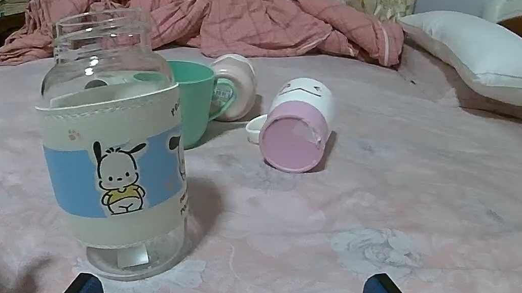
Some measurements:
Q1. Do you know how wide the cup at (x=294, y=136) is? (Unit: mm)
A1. 62 mm

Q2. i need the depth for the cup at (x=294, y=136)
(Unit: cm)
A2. 28.1 cm

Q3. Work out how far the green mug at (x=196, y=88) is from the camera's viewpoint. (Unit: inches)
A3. 12.1 in

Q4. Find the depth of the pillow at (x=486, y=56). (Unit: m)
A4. 0.492 m

